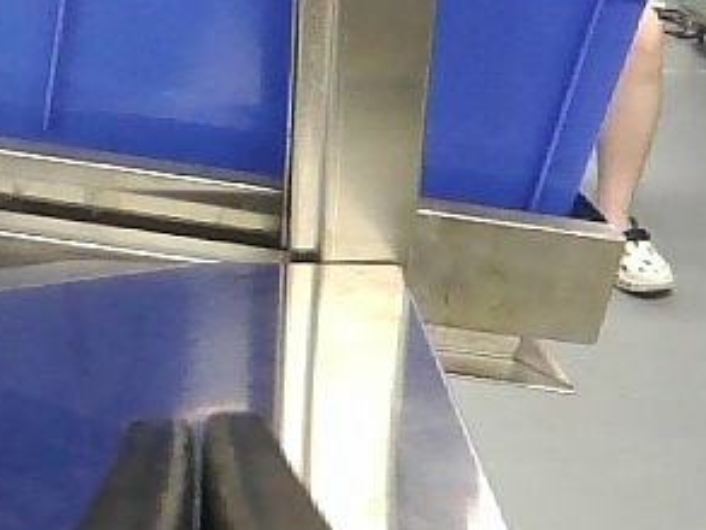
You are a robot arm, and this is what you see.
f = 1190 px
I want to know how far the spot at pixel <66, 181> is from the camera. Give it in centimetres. Roughly 64.7 centimetres
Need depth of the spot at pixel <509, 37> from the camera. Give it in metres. Roughly 0.709 metres
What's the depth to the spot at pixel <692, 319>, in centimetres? Roughly 262.0 centimetres
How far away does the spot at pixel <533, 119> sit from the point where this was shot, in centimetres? Roughly 73.5 centimetres
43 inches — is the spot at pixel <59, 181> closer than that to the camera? Yes
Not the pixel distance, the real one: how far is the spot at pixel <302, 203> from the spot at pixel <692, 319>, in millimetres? Roughly 2125 millimetres
